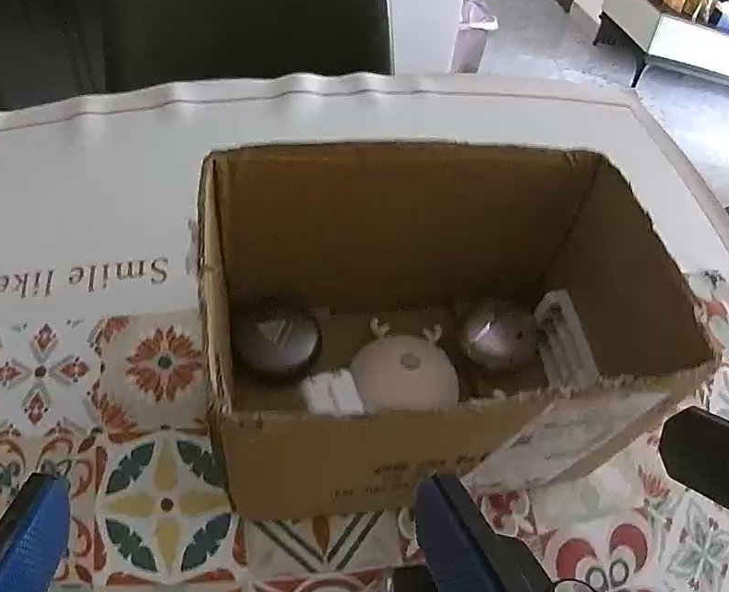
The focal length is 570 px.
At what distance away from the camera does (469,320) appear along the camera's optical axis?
0.370m

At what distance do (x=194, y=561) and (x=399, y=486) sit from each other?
0.128m

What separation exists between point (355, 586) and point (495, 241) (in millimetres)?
227

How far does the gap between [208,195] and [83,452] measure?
19.1 cm

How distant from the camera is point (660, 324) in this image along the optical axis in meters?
0.278

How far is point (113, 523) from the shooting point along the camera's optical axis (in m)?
0.296

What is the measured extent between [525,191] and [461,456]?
16.2 centimetres

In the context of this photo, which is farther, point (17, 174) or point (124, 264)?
point (17, 174)

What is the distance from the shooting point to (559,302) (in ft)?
1.198

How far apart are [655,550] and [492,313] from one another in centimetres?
20.6

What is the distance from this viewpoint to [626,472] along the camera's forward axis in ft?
1.191

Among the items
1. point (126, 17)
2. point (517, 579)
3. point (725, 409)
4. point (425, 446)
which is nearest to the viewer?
point (517, 579)

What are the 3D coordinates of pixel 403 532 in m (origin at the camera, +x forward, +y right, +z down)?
(0.321, 0.028, 0.140)

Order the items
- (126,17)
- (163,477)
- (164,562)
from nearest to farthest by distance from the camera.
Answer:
(164,562) → (163,477) → (126,17)

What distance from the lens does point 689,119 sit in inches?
83.93

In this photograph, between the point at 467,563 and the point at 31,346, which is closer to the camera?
the point at 467,563

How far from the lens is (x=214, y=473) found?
0.326 meters

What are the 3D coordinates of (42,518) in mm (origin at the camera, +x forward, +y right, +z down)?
(87, -58, 42)

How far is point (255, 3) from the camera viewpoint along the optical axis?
26.10 inches

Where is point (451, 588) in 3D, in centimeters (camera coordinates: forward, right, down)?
(9.4, 1.8, 5.3)

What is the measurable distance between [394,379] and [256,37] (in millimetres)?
544

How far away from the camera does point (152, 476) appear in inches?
12.52

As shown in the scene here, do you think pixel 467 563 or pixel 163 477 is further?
pixel 163 477
